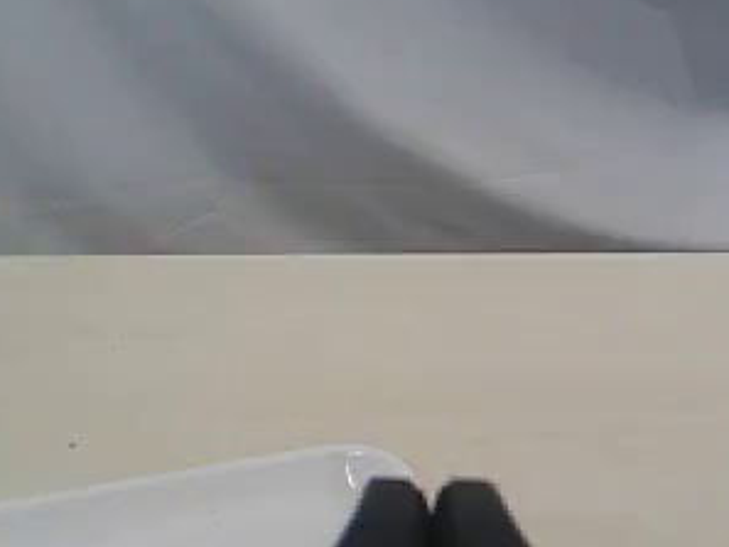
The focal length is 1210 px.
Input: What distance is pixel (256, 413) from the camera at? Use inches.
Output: 22.4 in.
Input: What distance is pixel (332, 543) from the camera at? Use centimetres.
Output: 47.1 cm.
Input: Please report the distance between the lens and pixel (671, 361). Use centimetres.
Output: 60.7 cm.
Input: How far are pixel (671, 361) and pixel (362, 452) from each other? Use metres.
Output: 0.177 m.
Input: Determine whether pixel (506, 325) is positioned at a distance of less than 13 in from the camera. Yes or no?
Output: No.
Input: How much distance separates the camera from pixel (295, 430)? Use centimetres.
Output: 55.4 cm.
